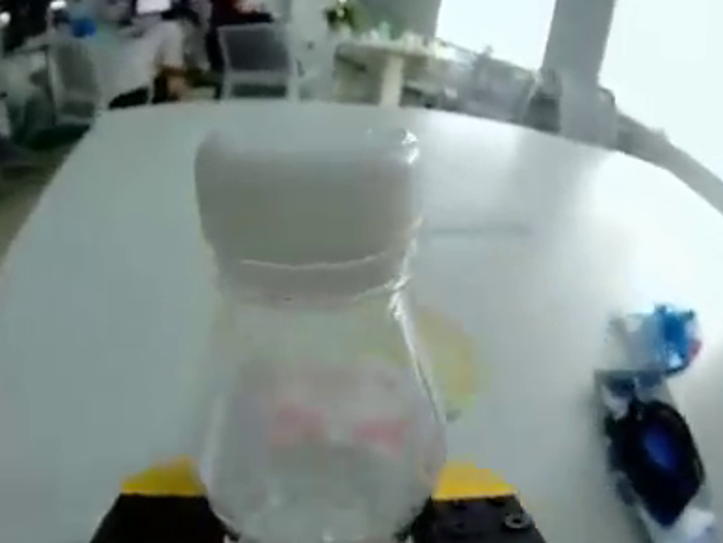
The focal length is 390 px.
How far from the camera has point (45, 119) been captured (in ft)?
6.470

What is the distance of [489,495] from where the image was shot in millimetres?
80

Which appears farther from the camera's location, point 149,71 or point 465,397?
point 149,71

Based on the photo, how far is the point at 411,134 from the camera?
2.681 feet

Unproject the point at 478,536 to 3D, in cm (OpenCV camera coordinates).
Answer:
(2.6, 5.4, 6.6)

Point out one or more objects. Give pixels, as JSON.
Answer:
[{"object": "clear bottle", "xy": [311, 398]}]

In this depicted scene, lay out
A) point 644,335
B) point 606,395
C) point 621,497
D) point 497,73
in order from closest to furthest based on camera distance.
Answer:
1. point 621,497
2. point 606,395
3. point 644,335
4. point 497,73

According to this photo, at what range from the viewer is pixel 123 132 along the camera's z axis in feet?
2.084

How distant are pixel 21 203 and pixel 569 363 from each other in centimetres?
264.3

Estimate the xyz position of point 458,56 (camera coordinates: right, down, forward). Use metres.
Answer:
(0.873, -1.836, 2.966)

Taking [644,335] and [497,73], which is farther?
[497,73]

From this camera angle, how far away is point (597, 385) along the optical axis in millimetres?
317

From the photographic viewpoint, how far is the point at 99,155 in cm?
54.7

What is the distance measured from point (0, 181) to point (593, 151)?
3.381 metres

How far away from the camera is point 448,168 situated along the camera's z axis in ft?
2.255

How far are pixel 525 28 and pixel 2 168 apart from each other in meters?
4.260

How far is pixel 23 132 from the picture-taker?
1.852 metres

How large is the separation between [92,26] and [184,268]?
10.197 ft
